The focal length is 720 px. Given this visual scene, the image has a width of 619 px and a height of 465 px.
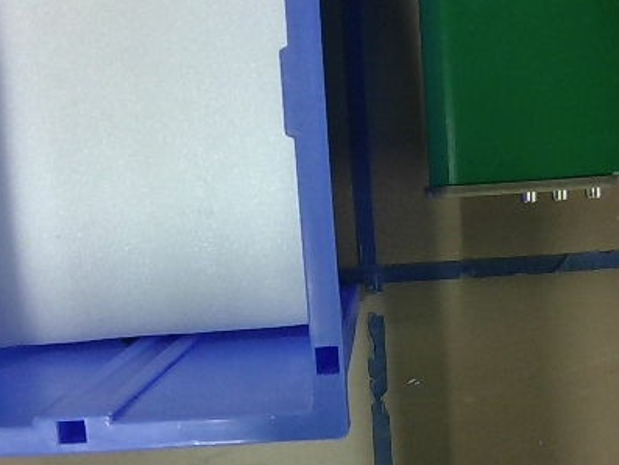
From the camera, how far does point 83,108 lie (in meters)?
0.37

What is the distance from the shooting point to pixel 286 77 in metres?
0.25

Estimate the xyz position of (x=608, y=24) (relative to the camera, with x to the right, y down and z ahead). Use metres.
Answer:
(0.126, -0.088, 0.299)

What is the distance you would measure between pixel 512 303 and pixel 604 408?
0.257 ft

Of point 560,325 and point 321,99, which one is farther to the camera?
point 560,325

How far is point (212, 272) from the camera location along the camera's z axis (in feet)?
1.20

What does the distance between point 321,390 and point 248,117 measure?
15.4 centimetres

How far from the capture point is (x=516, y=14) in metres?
0.30

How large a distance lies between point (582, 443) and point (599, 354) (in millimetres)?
52

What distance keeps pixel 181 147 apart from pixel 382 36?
0.12 meters

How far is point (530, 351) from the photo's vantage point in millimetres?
385

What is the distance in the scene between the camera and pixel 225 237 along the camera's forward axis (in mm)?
364

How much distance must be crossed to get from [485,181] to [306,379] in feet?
0.38

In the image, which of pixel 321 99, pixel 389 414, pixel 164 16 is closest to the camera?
pixel 321 99

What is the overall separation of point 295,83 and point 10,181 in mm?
191

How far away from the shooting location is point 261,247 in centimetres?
36.2

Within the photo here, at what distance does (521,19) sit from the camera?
0.30 m

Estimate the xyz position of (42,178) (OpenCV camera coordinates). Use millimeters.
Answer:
(-132, -26, 372)

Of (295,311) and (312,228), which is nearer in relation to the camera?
(312,228)

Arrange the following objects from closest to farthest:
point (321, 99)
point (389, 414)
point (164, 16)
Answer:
point (321, 99), point (164, 16), point (389, 414)

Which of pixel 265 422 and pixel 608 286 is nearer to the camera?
pixel 265 422

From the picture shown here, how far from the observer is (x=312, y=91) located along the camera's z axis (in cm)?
25.0

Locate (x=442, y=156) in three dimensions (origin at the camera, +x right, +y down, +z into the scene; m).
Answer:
(0.058, -0.033, 0.314)
